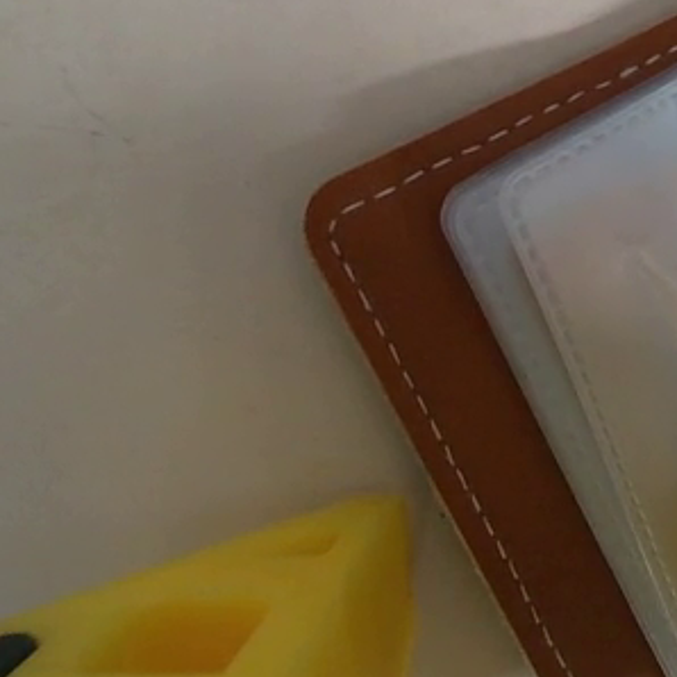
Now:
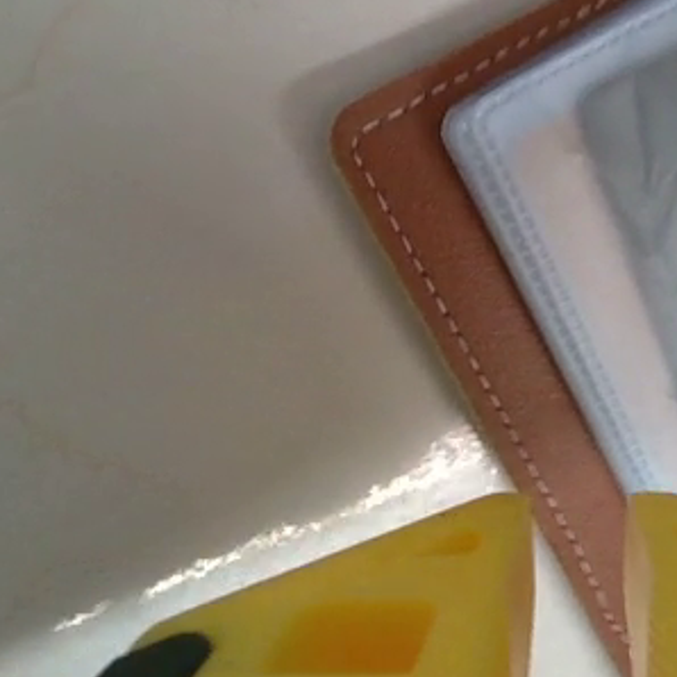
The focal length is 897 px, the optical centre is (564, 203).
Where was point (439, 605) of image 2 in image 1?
on the gripper
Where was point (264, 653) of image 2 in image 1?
on the gripper
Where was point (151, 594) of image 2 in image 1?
out of view
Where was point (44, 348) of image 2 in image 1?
out of view
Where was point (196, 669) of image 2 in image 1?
on the gripper
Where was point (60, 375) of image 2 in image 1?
out of view
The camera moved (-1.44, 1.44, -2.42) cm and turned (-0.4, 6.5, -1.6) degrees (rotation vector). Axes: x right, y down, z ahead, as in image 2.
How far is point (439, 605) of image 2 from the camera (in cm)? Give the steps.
Match in image 1: it moves with the camera, so can't triangulate
Depth by eye ≈ 6.8 cm
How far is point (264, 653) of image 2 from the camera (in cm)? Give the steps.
Match in image 1: it moves with the camera, so can't triangulate
Depth by eye ≈ 6.2 cm
